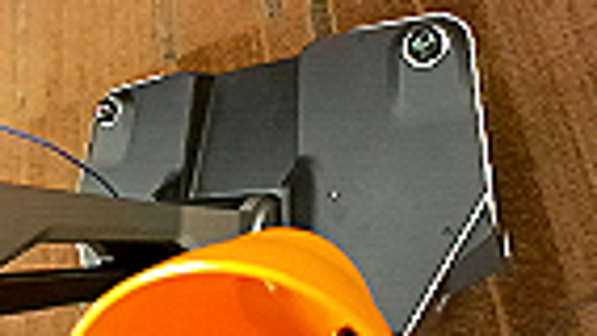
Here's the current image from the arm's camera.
Does the spot at (140, 333) sit beyond the 0.07 m mark from the camera?
Yep.
For this image, is the camera closer to the spot at (561, 308) or not, when compared with the spot at (464, 258)?
Nope.
From where this photo was taken, how far away is the spot at (115, 60)?
1.097 m.
Work out how far the spot at (271, 98) is from the spot at (414, 333).
0.371 m.
In the actual world, the spot at (561, 308) is how far from the spot at (140, 333)?
0.686 m.
